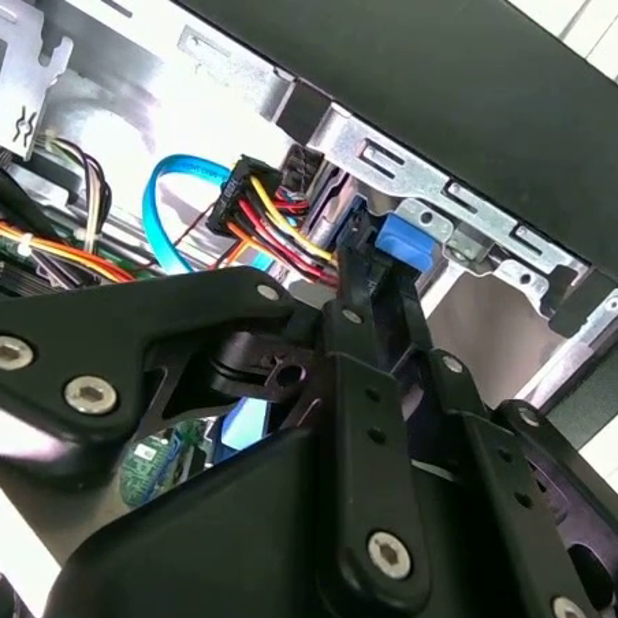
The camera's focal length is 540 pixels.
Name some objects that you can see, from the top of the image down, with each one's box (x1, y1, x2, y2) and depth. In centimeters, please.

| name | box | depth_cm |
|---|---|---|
| blue flat cable | [142, 154, 231, 275] | 15.7 |
| green circuit board | [119, 420, 204, 509] | 38.9 |

